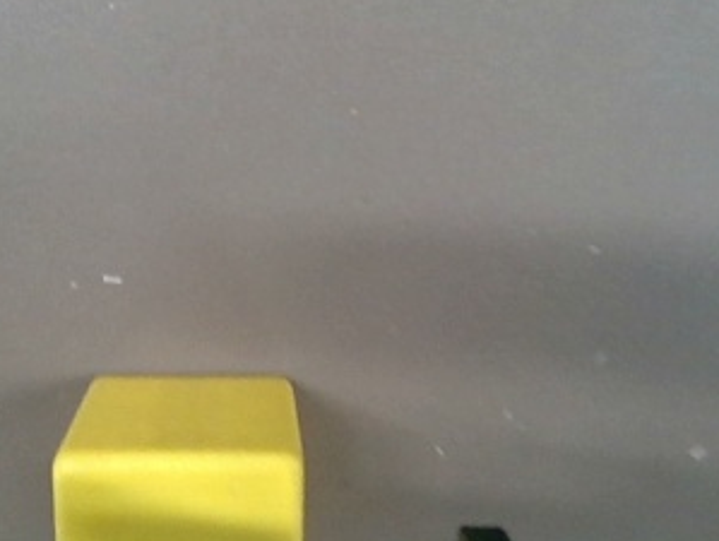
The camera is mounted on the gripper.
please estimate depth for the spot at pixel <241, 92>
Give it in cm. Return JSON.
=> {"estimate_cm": 22}
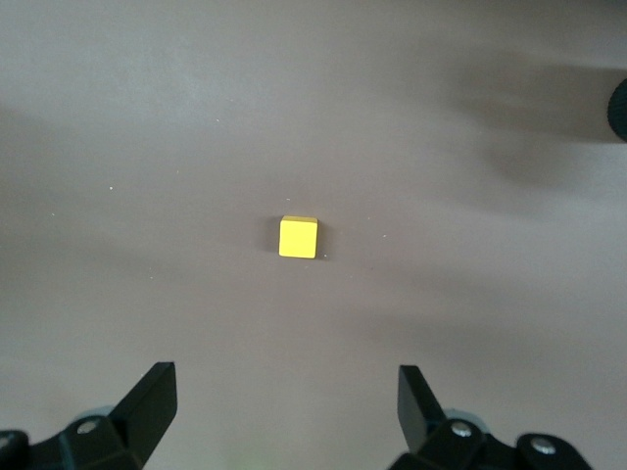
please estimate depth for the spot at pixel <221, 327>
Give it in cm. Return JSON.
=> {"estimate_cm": 60}
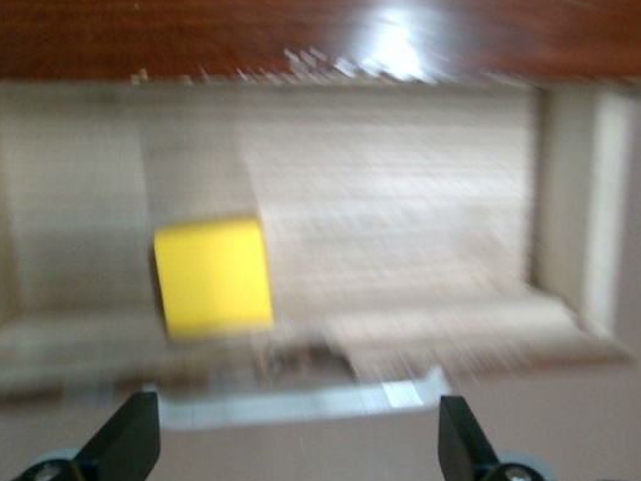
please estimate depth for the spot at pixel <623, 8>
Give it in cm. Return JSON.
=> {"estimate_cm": 19}
